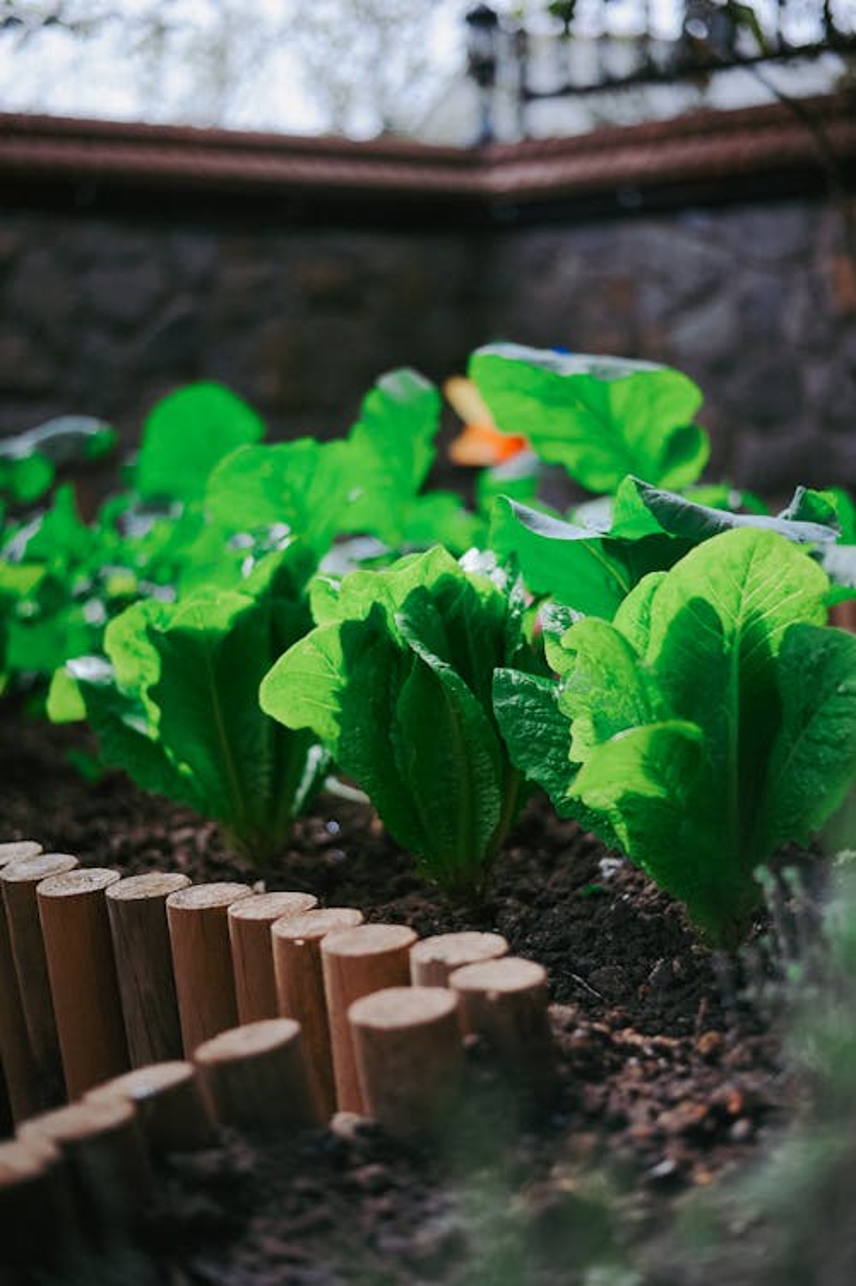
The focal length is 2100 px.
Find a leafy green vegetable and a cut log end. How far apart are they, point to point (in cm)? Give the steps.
Leafy green vegetable: pixel (415, 702), depth ≈ 127.4 cm
Cut log end: pixel (315, 923), depth ≈ 114.1 cm
Difference in the image plane ≈ 12.8 cm
Depth difference = 127.4 − 114.1 = 13.3 cm
Total distance = √(difference in the image plane² + depth difference²) = √(12.8² + 13.3²) = 18.5 cm
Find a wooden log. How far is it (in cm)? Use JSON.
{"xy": [83, 976], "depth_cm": 125.0}
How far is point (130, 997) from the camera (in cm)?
124.3
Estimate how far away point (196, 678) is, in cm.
141.7
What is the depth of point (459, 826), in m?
1.315
